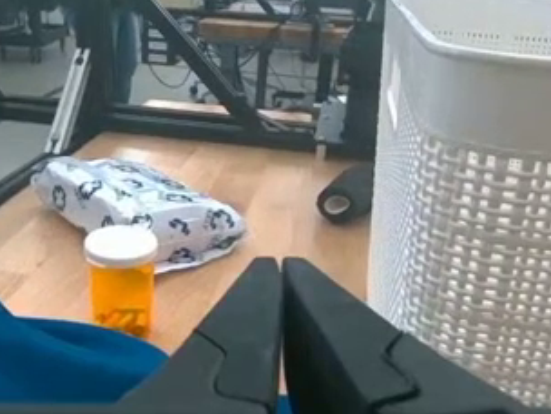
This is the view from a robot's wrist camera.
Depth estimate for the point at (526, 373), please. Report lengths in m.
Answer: Estimated at 0.180 m.
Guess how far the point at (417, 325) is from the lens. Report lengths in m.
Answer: The point at (417, 325) sits about 0.186 m away.
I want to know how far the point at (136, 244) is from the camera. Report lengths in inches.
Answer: 13.8 in from the camera.
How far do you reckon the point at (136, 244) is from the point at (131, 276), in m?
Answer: The distance is about 0.020 m.
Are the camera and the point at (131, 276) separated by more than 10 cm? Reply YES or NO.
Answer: YES
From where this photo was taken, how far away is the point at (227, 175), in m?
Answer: I'd say 0.653 m.
